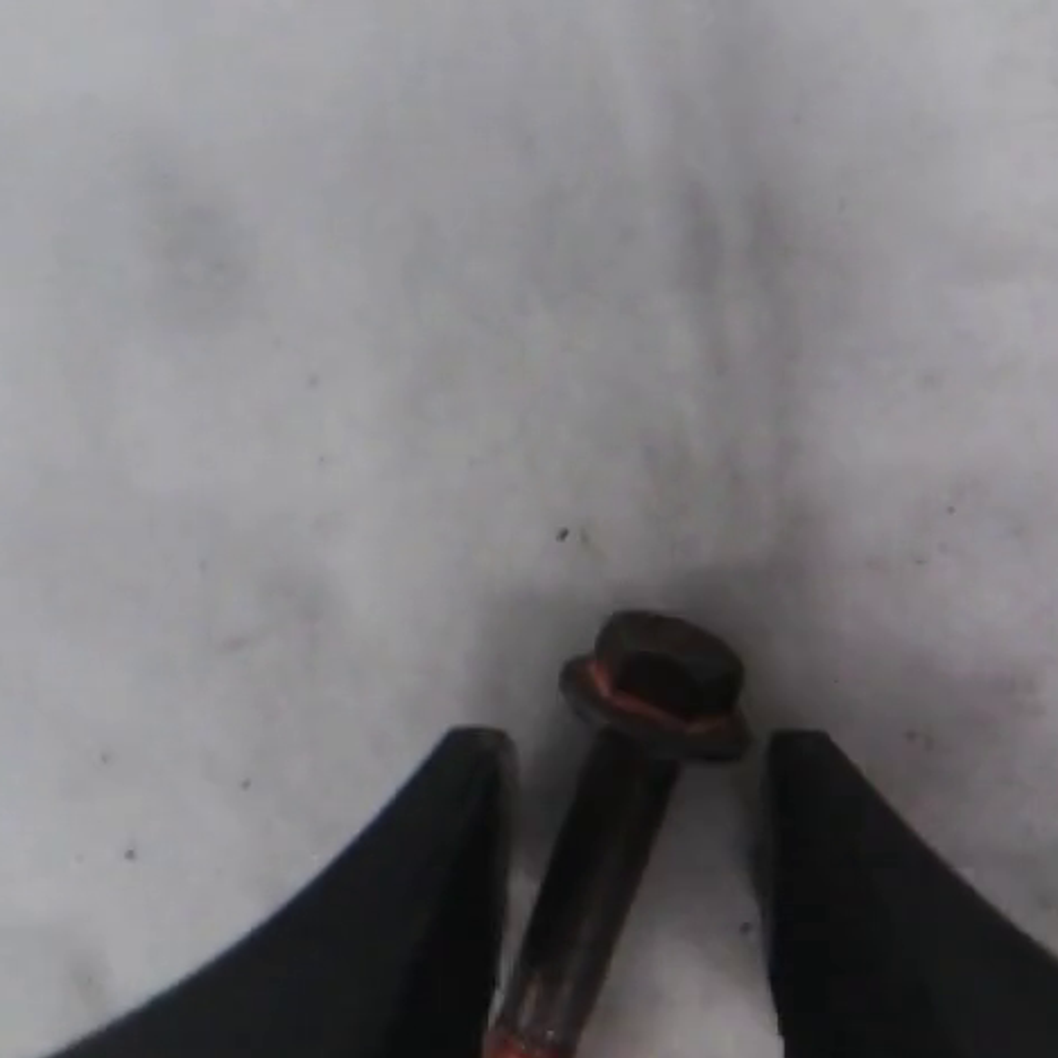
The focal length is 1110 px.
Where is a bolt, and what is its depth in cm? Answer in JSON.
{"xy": [661, 683], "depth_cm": 11.1}
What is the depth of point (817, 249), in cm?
11.7
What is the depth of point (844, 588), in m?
0.119
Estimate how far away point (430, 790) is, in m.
0.098
